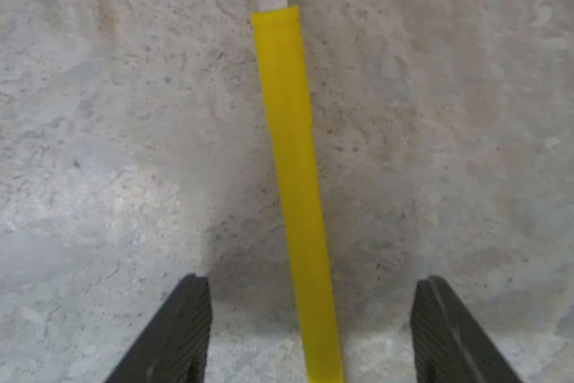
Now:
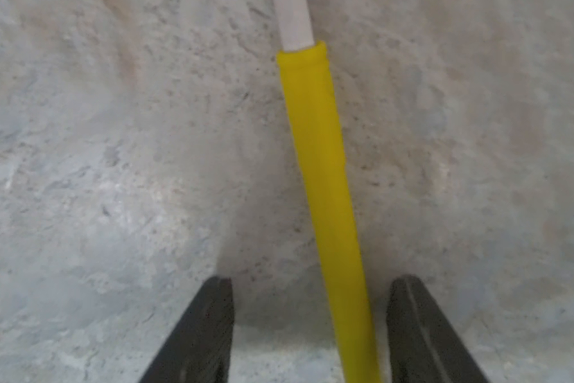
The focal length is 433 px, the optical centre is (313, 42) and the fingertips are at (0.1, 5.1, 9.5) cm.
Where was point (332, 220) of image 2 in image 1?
[298, 182]
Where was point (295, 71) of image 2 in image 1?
[268, 30]
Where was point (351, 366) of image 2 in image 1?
[309, 334]
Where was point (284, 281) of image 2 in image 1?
[248, 241]
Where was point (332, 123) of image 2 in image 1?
[302, 85]
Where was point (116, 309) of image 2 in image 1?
[80, 263]
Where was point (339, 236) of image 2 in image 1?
[305, 199]
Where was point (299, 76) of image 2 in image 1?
[272, 35]
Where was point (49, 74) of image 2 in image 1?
[28, 24]
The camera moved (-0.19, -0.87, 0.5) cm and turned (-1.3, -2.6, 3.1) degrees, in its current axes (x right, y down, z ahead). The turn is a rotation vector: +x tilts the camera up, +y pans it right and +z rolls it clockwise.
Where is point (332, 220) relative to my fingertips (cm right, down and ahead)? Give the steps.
In image 1: (298, 182)
Lens distortion: small
With the camera's turn undone = (298, 182) rotated by (1.3, 2.6, -3.1) degrees = (325, 171)
Disparity in y = 171 - 220 = -49 px
Pixels from centre = 171 - 42 = 129 px
Depth = (focal length * move down - pixels from centre * move ahead) / disparity = (433 * (-0.87) - 129 * 0.5) / (-49) = (-376.71 - 64.5) / (-49) = -441.21 / (-49) = 9.0 cm
Right of the camera ≈ 0.4 cm
Down from the camera ≈ 3.5 cm
Offset = (right, down, depth) - fingertips = (0.4, 3.5, 9.0) - (0.1, 5.1, 9.5) = (0.3, -1.6, -0.5) cm
Would closing now pinch that exact spot? maybe
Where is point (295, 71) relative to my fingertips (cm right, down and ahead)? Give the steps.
In image 1: (268, 30)
Lens distortion: small
With the camera's turn undone = (268, 30) rotated by (1.3, 2.6, -3.1) degrees = (287, 22)
Disparity in y = 22 - 71 = -49 px
Pixels from centre = 22 - 42 = -20 px
Depth = (focal length * move down - pixels from centre * move ahead) / disparity = (433 * (-0.87) - (-20) * 0.5) / (-49) = (-376.71 - (-10)) / (-49) = -366.71 / (-49) = 7.5 cm
Right of the camera = (x - centre x) * depth / focal length = (295 - 313) * 7.5 / 433 = -0.3 cm
Down from the camera = (y - centre y) * depth / focal length = (71 - 42) * 7.5 / 433 = 0.5 cm
Offset = (right, down, depth) - fingertips = (-0.3, 0.5, 7.5) - (0.1, 5.1, 9.5) = (-0.4, -4.6, -2.0) cm
Would closing now pinch that exact spot? no
